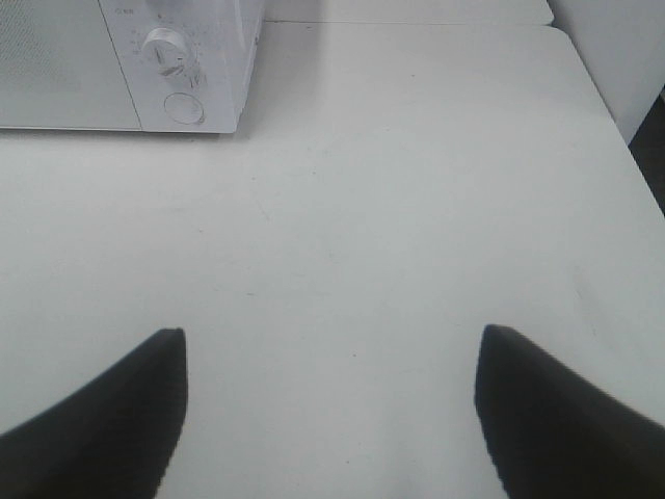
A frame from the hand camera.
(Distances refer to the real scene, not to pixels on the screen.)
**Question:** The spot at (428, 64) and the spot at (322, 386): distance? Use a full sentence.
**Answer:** In the real scene, the spot at (428, 64) and the spot at (322, 386) are separated by 41.9 centimeters, point to point.

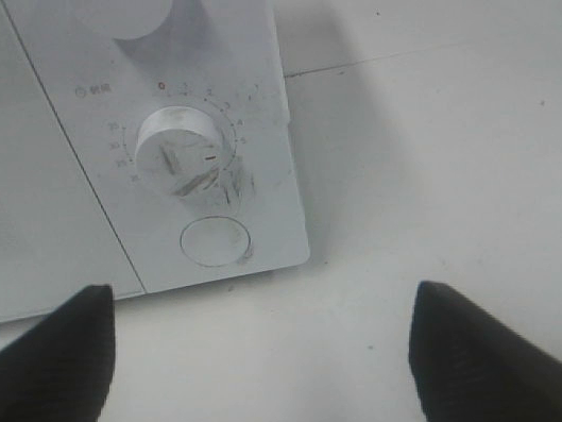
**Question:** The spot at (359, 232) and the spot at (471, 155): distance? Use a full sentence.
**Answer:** In the real scene, the spot at (359, 232) and the spot at (471, 155) are separated by 10.4 centimeters, point to point.

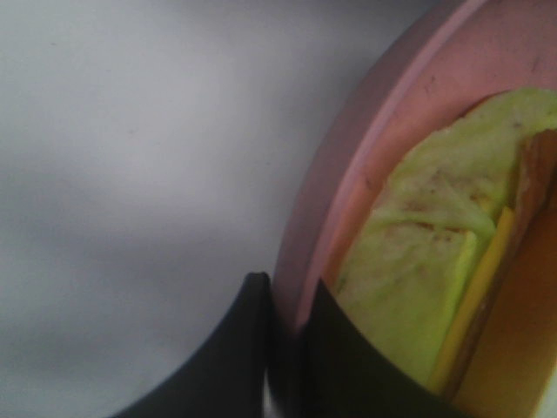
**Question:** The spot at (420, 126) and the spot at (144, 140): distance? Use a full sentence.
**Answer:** In the real scene, the spot at (420, 126) and the spot at (144, 140) are separated by 13.1 centimeters, point to point.

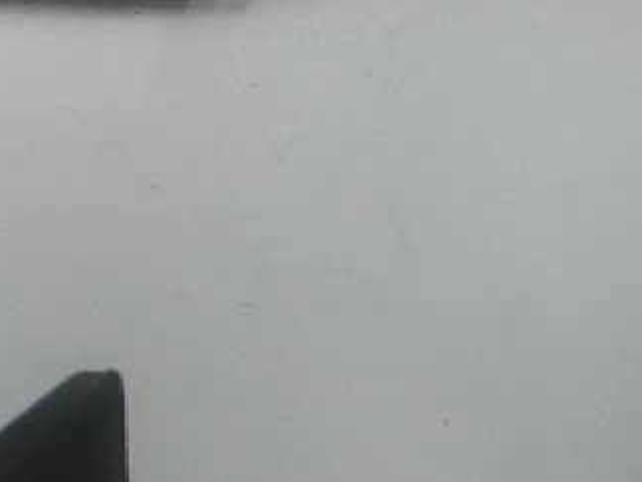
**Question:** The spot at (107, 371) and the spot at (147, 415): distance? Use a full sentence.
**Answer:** In the real scene, the spot at (107, 371) and the spot at (147, 415) are separated by 2.4 centimeters, point to point.

